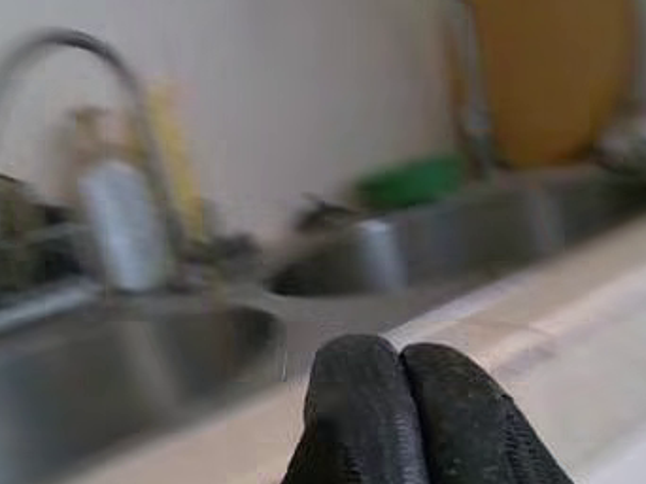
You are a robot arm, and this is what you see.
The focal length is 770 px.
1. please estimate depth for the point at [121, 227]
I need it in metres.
0.781 metres
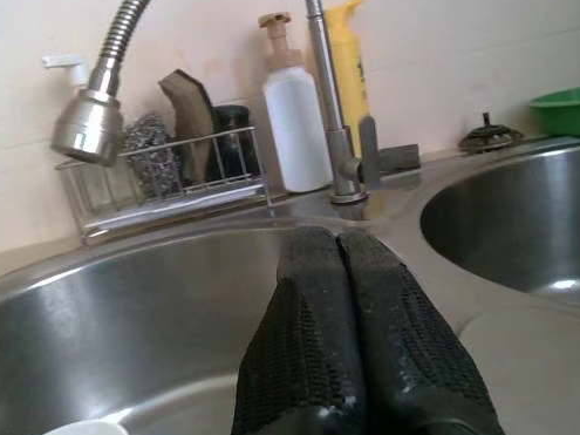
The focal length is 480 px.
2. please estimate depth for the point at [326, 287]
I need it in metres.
0.070 metres
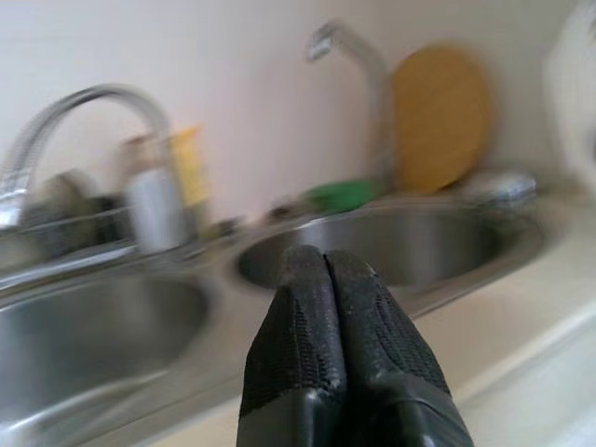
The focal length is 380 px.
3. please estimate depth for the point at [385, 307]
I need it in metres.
0.069 metres
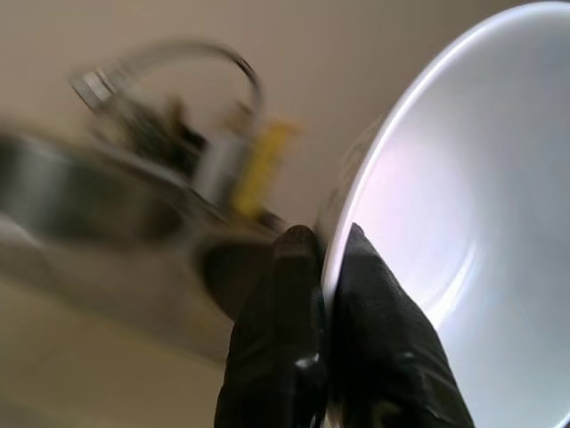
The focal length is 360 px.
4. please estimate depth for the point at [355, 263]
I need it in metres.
0.068 metres
